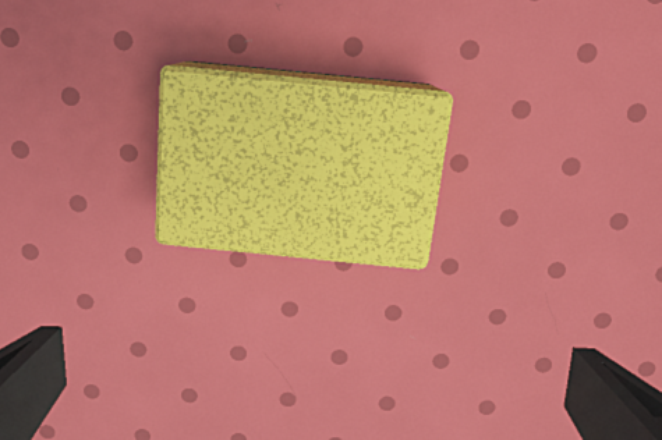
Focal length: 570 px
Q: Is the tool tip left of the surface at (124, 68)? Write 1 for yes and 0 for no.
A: 0
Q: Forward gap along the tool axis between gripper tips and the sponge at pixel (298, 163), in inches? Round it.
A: 4
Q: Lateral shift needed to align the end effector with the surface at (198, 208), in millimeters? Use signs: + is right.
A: -47
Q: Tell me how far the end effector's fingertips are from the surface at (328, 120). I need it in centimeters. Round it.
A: 11
